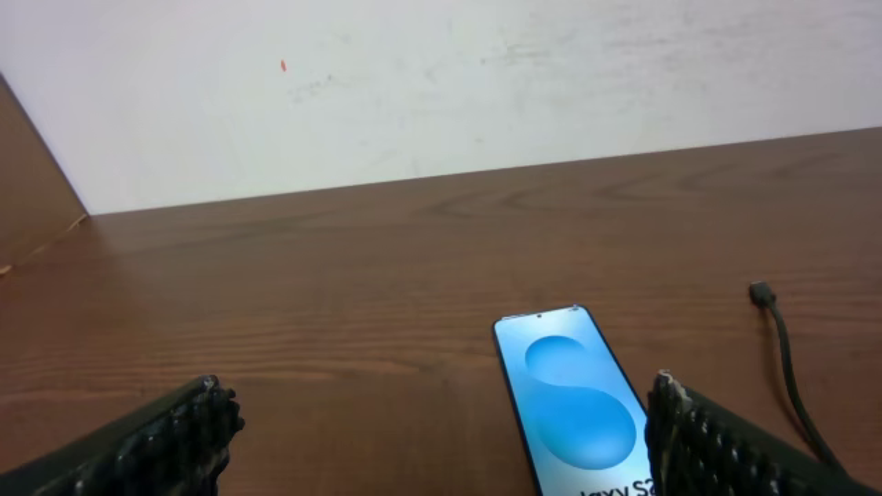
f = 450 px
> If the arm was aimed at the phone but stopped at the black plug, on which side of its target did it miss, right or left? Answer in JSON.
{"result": "right"}
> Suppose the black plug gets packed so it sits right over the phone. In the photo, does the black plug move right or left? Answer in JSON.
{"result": "left"}
